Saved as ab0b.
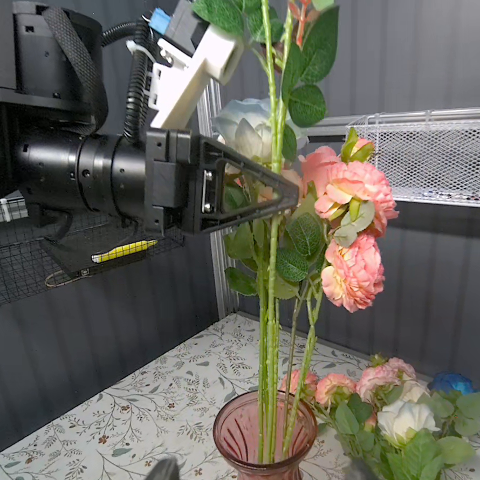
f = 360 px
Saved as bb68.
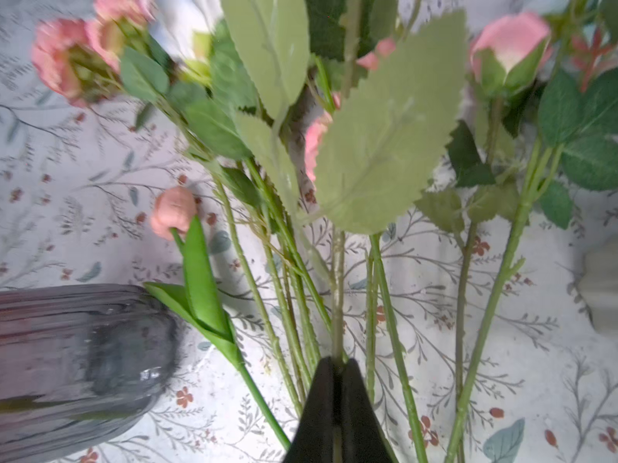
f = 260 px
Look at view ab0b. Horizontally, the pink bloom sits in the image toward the right.
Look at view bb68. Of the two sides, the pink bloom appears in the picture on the left.
